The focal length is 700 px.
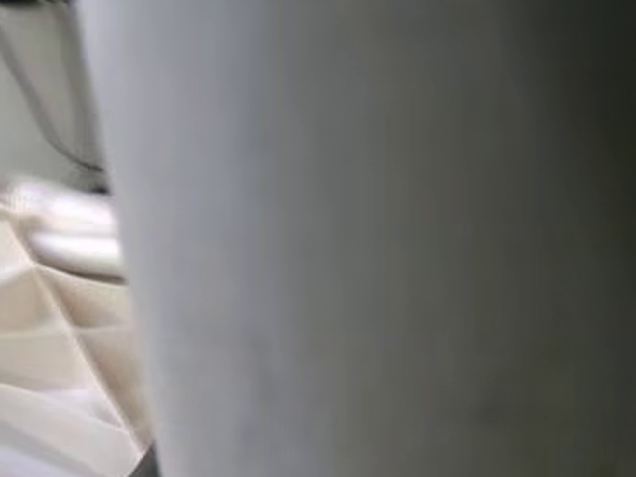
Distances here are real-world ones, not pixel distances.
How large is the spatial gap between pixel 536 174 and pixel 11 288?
1.114 feet

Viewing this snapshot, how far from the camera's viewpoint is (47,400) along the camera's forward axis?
243 millimetres

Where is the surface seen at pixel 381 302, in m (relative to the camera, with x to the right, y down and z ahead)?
(0.004, 0.004, 0.045)

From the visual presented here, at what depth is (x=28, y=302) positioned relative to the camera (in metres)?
0.327

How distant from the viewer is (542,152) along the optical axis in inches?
1.60

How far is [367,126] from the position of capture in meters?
0.042

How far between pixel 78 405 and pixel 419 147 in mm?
228

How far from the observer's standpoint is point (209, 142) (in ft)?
0.152

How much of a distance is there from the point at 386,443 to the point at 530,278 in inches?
0.59

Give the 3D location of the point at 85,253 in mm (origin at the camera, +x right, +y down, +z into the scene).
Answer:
(-123, 9, 376)

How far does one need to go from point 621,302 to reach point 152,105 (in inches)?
1.29

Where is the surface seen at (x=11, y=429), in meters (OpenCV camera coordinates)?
(-0.100, 0.063, 0.227)

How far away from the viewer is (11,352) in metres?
0.276

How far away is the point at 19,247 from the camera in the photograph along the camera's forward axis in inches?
15.06

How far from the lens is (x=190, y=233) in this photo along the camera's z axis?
4.9 centimetres

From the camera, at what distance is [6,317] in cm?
31.2
